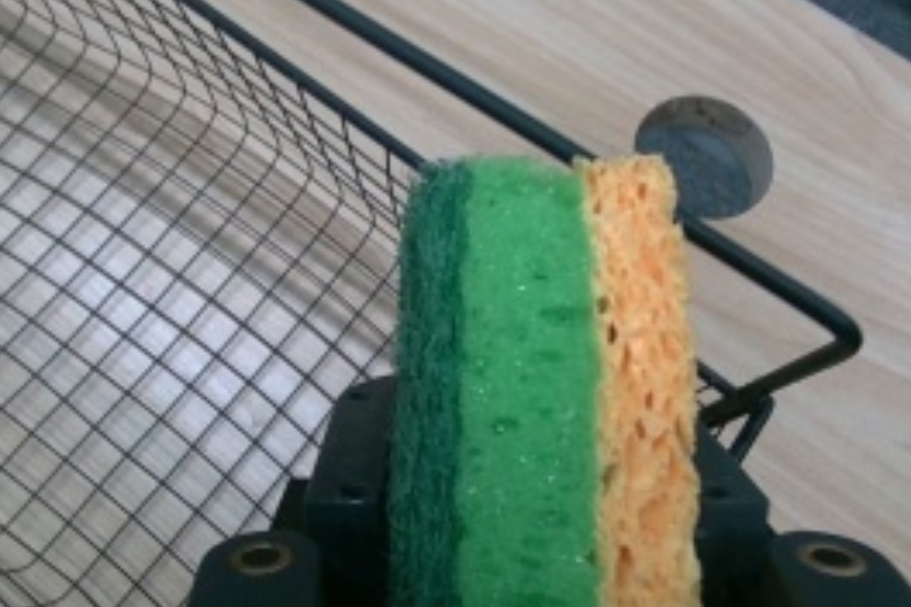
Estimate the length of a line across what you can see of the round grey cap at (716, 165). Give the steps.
Real span ≈ 4.9 cm
Opposite edges: (669, 96), (745, 207)
Span in pixels = sqrt((745 - 669)^2 + (207 - 96)^2) = 135 px
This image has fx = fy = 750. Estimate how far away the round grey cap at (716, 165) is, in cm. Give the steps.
Distance = focal length * real span / span in pixels = 750 * 4.9 / 135 = 27.2 cm
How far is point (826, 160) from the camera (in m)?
0.264
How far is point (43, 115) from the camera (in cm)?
25.0
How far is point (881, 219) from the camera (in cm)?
25.9
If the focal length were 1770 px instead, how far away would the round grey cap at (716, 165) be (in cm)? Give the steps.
Distance = focal length * real span / span in pixels = 1770 * 4.9 / 135 = 64.2 cm
